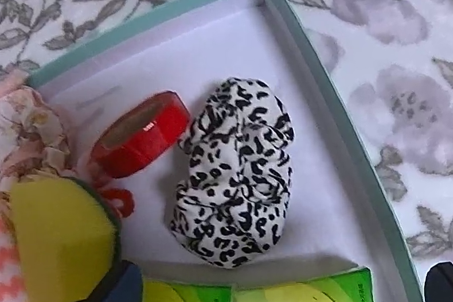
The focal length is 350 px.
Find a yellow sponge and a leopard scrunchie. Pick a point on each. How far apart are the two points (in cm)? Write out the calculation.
Yellow sponge: pixel (61, 244), depth ~ 10.8 cm
Leopard scrunchie: pixel (235, 170), depth ~ 15.3 cm
Offset in the image plane ~ 6.6 cm
Depth offset = 15.3 - 10.8 = 4.5 cm
Straight-line distance = sqrt(offset in the image plane**2 + depth offset**2) = sqrt(6.6**2 + 4.5**2) = 8.0 cm
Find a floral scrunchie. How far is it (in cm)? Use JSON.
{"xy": [27, 131], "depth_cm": 16.6}
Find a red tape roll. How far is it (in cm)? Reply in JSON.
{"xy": [142, 132], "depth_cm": 15.2}
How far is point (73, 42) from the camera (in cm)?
22.8
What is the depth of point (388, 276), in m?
0.17
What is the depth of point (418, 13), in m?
0.22
